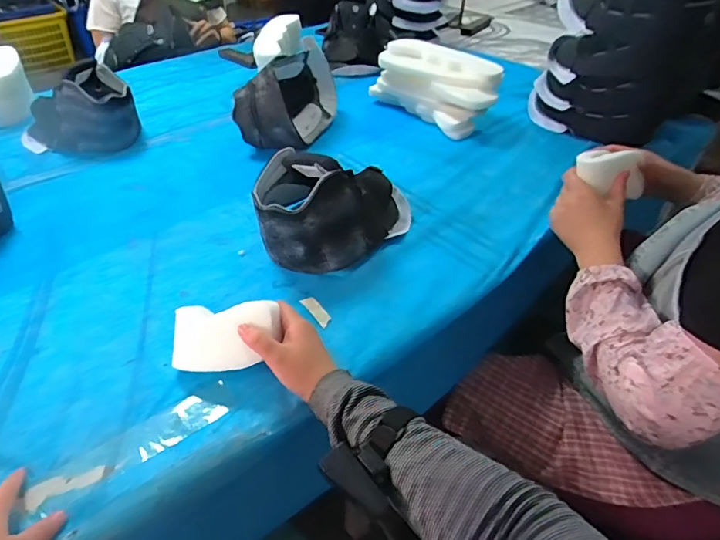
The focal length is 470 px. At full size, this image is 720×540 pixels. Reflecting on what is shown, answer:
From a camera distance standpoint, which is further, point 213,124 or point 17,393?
point 213,124

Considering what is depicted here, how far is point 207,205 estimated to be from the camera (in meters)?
0.791

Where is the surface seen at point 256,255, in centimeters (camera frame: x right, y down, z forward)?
(-16.5, -2.3, 72.7)

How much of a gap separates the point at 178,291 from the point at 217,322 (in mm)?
167

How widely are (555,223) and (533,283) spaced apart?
0.130 meters

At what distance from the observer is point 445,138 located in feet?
3.336

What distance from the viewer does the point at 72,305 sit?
24.94 inches

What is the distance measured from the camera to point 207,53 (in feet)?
4.618

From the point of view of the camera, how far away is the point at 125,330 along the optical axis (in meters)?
0.598

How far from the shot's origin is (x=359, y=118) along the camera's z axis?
1.068m

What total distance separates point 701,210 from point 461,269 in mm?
285

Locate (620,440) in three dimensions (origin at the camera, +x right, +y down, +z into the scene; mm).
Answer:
(366, 242, 705)

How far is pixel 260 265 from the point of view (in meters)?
0.708

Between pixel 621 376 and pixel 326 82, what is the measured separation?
83.4 centimetres

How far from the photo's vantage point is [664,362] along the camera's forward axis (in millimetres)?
511

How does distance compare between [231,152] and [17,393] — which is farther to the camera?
[231,152]

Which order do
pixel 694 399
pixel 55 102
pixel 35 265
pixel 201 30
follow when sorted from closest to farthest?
pixel 694 399 < pixel 35 265 < pixel 55 102 < pixel 201 30

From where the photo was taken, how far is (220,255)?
2.329 feet

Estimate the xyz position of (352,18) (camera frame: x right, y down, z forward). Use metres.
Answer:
(-0.026, -0.707, 1.320)

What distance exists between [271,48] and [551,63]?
68.6 centimetres

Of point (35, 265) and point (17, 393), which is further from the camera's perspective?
point (35, 265)

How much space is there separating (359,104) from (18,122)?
0.823 m

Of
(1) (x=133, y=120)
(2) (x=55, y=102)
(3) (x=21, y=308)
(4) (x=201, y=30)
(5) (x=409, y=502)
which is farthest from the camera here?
(4) (x=201, y=30)
